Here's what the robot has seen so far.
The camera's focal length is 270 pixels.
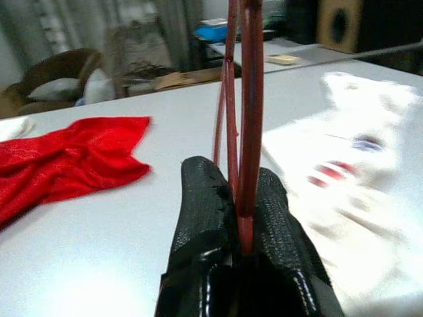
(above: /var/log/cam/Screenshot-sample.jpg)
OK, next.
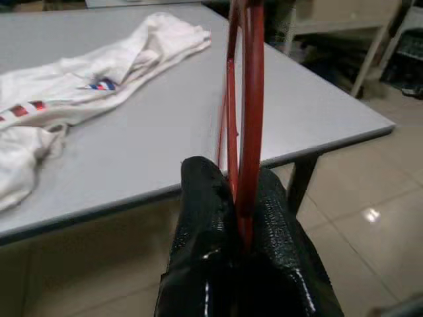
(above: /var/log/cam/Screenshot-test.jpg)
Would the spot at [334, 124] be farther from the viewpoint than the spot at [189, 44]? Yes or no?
no
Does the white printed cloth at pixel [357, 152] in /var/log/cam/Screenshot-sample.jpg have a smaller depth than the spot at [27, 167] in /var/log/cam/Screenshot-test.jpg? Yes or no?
no
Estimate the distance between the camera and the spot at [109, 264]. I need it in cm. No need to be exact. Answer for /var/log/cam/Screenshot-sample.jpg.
~27 cm
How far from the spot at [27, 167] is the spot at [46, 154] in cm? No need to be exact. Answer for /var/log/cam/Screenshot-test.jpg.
~3 cm
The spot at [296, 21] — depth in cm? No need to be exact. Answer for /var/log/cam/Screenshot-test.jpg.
~100 cm
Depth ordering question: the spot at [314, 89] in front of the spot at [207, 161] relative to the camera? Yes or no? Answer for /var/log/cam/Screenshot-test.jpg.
no
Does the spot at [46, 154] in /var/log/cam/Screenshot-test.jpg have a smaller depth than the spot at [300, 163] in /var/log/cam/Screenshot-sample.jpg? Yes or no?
yes
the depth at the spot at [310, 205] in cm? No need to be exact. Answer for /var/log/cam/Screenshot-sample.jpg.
~28 cm
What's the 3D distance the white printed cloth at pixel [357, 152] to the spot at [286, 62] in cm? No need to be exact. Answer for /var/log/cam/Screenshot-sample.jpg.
~58 cm
